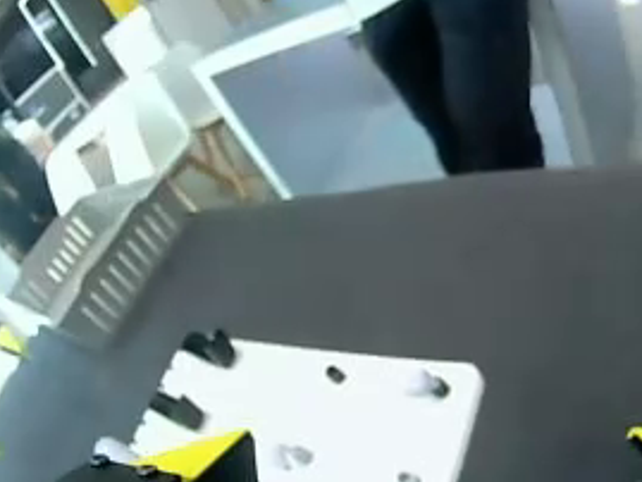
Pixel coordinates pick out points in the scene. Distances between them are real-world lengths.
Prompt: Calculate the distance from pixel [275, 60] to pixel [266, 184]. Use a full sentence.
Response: In the real scene, pixel [275, 60] and pixel [266, 184] are separated by 2.4 feet, point to point.

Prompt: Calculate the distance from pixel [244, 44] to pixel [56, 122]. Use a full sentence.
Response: In the real scene, pixel [244, 44] and pixel [56, 122] are separated by 13.3 feet, point to point.

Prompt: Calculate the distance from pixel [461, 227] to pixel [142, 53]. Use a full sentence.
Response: In the real scene, pixel [461, 227] and pixel [142, 53] are separated by 13.1 feet, point to point.

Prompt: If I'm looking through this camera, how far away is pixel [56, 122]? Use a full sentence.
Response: In this image, the depth of pixel [56, 122] is roughly 14.9 feet.

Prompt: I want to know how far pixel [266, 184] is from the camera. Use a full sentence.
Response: Seen from the camera, pixel [266, 184] lies at a depth of 8.0 feet.

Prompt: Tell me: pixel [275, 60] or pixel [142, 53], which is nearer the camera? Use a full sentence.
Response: The nearer to the camera, of pixel [275, 60] and pixel [142, 53], is pixel [275, 60].

